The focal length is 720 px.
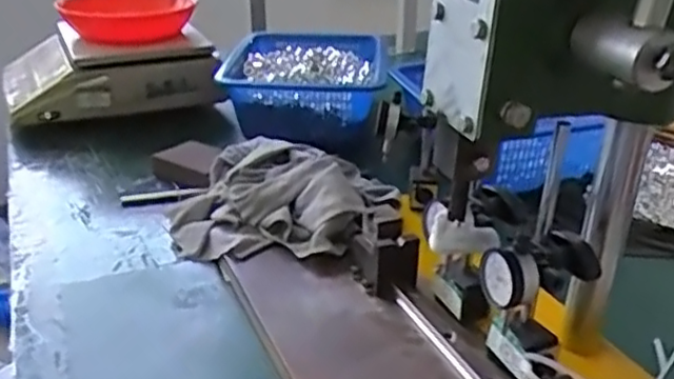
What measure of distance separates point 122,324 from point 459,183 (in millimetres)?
321

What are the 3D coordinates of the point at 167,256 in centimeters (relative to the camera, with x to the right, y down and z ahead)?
(-17.2, 6.8, 73.6)

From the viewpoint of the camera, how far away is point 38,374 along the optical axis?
0.58 meters

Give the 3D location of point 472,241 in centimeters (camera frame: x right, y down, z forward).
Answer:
(9.3, 3.6, 49.6)

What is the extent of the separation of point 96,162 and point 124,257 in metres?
0.28

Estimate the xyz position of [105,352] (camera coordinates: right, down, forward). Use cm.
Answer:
(-19.0, 13.3, 59.2)

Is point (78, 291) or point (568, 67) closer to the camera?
point (568, 67)

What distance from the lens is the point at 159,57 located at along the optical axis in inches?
40.77

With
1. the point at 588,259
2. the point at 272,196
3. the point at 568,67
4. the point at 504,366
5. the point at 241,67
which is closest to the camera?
the point at 568,67

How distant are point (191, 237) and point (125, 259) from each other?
0.224 feet

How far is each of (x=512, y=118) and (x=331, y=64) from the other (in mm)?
725

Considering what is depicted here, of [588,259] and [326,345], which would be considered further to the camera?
[326,345]

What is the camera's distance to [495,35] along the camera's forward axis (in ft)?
1.30

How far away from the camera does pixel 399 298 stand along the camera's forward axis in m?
0.63

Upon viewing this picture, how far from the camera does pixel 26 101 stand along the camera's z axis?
39.85 inches

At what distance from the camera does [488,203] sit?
560 mm

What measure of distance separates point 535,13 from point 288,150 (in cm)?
43.4

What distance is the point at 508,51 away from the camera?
1.319 feet

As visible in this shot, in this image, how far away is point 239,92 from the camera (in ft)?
3.13

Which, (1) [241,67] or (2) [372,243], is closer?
(2) [372,243]

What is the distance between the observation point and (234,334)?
23.86 inches

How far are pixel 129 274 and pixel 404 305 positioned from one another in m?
0.27

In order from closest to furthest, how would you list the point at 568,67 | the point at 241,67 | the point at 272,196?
the point at 568,67
the point at 272,196
the point at 241,67
